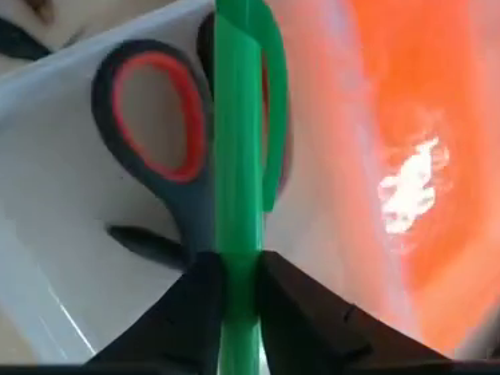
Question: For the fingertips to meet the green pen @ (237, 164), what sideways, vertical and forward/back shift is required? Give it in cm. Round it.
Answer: 0 left, then 3 up, then 0 back

